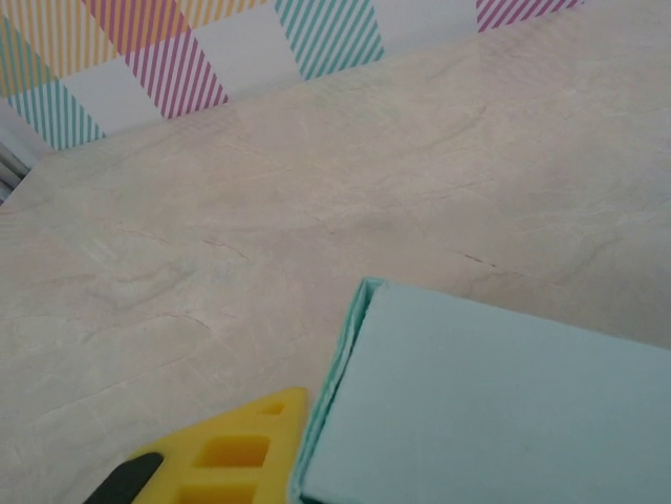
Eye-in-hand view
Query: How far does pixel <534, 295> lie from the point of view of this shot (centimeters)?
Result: About 19.7 cm
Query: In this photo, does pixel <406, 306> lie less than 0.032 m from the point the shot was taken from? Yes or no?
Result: No
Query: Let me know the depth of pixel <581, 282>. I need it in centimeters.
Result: About 19.3 cm
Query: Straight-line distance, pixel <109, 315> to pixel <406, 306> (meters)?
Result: About 0.277 m
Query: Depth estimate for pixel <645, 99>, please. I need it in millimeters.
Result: About 252 mm
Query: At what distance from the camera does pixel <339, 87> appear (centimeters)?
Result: About 38.8 cm
